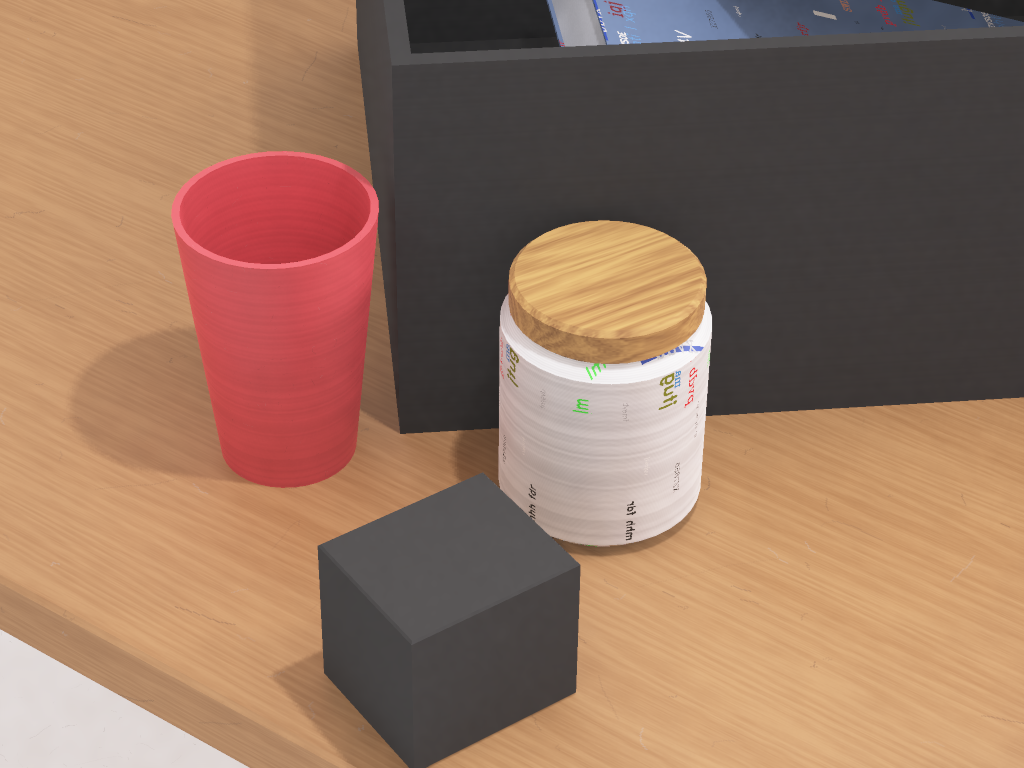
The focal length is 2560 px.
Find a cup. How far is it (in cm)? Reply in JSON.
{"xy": [280, 314], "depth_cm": 92.7}
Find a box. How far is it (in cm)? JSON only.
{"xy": [449, 620], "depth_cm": 84.4}
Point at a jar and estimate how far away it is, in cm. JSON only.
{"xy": [604, 382], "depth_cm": 91.0}
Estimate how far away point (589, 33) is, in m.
1.071
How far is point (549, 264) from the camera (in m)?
0.932
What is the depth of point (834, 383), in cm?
102.4
